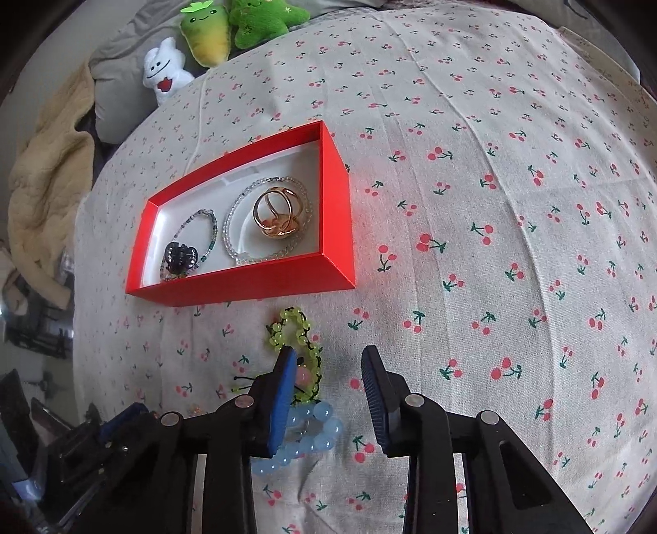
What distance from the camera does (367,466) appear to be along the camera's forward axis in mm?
118

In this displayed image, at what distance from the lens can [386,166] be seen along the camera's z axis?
168 mm

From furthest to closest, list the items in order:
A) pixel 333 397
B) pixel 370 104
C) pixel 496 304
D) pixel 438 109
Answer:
1. pixel 370 104
2. pixel 438 109
3. pixel 333 397
4. pixel 496 304

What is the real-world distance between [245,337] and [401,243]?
4.83 inches

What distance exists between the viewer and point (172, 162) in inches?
11.14

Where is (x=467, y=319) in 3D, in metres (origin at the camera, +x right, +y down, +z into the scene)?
(0.075, 0.017, 0.123)

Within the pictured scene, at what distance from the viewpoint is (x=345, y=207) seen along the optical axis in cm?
15.4

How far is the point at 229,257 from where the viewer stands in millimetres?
152

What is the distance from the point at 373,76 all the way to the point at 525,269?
247 millimetres

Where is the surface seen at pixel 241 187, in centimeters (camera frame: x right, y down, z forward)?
(-6.3, -7.3, 16.3)

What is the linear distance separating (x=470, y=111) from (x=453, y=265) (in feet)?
0.50

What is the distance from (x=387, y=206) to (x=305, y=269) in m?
0.08

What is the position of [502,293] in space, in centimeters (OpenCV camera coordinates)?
(9.7, 0.2, 11.9)

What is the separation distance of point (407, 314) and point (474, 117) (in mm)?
180

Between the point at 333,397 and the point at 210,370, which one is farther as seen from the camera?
the point at 210,370

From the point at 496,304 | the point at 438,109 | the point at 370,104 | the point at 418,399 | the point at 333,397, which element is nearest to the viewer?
the point at 418,399

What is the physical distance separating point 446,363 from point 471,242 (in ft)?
0.24

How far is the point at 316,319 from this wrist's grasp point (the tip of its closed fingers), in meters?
0.03

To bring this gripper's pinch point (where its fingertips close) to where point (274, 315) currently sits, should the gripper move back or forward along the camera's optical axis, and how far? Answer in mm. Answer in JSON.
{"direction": "forward", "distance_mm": 38}

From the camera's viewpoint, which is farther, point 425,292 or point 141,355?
point 141,355

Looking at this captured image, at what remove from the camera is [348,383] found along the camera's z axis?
0.448 ft

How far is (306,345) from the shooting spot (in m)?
0.15

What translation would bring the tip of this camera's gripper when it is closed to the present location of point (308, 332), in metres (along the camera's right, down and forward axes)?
(-0.014, -0.010, 0.026)

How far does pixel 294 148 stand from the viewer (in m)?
0.15

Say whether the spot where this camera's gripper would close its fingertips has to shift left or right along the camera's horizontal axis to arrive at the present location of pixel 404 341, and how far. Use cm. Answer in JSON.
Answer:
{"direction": "right", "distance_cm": 4.0}

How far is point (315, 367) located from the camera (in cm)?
14.2

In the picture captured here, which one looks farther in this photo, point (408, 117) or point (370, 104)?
point (370, 104)
